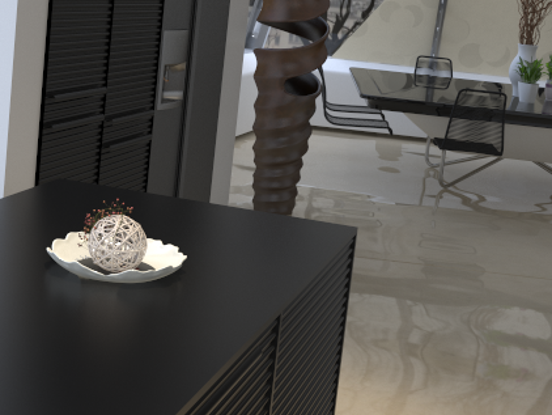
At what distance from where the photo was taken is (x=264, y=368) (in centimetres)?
262

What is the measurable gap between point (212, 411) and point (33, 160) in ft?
8.36

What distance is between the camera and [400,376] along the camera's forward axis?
16.0 ft

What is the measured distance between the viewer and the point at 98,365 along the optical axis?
2156 mm

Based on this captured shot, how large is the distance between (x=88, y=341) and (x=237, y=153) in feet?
25.4

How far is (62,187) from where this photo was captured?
3.67 metres

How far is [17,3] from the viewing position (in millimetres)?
4241

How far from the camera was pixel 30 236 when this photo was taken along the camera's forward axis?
3027 millimetres

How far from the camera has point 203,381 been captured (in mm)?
2142

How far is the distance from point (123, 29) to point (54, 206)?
2000mm

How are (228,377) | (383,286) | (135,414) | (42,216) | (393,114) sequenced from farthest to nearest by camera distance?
(393,114) > (383,286) > (42,216) > (228,377) > (135,414)

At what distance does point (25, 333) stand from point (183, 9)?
3.83m

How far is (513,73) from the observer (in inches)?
378

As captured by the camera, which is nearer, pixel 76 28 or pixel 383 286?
pixel 76 28

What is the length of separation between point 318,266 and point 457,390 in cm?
193

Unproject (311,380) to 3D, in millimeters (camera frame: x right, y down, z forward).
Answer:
(99, 480, 3273)

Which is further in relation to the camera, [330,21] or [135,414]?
[330,21]

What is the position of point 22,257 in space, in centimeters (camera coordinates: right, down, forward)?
(-62, 12, 282)

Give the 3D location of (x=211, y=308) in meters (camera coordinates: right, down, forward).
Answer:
(-0.14, 0.22, 2.59)

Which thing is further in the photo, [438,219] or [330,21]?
[330,21]

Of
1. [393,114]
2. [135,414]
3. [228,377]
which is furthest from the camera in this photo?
[393,114]

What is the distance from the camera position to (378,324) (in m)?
5.58

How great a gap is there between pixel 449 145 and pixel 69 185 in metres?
5.25
